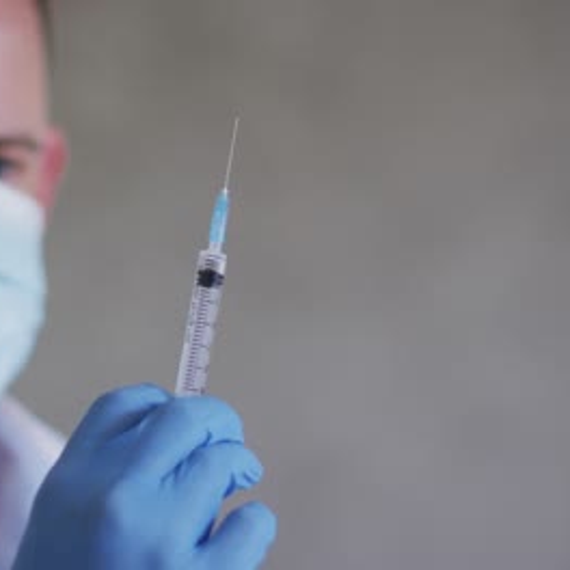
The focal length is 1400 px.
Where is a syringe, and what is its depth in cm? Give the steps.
Pixel: (206, 296)
Endpoints: (186, 396), (238, 119)
Size in pixels = √((238 - 186)² + (396 - 119)²) = 282 px
Real size ≈ 11.1 cm
Depth = focal length · real size / size in pixels = 1400 · 11.1 / 282 = 55.1 cm
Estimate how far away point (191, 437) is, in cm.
51.3
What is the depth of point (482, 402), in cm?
72.3
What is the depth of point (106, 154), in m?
0.706
